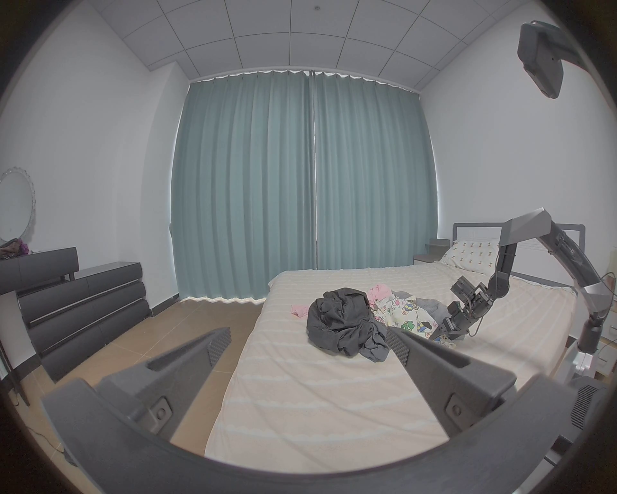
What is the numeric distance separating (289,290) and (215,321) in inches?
35.79

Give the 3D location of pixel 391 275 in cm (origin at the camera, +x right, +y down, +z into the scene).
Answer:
(67.4, 23.1, 124.1)

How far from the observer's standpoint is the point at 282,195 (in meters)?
1.690

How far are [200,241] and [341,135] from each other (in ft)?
6.539

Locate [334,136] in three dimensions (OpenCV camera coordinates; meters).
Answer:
(0.307, -1.253, 1.665)

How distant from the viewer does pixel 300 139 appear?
1.631 meters

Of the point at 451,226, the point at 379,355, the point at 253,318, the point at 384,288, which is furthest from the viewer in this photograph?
the point at 451,226

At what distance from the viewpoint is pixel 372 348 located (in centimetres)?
42.6

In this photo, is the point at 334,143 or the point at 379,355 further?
the point at 334,143

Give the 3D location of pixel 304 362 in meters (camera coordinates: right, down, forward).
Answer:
(-0.008, 0.324, 0.408)

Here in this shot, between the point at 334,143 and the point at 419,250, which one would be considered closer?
the point at 334,143

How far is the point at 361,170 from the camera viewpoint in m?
1.734

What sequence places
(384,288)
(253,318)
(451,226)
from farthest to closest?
(451,226)
(253,318)
(384,288)

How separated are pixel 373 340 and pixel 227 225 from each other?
67.46 inches

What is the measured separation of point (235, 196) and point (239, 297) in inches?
44.41

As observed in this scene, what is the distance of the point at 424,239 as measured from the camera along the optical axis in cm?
190.7

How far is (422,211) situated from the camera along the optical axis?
1.853 meters

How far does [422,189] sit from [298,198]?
1593mm

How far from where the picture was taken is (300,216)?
5.634ft

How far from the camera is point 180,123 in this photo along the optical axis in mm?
1448

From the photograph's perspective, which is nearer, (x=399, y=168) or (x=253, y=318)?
(x=253, y=318)

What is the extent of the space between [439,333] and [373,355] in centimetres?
22.6

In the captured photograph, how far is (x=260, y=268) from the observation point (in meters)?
1.757
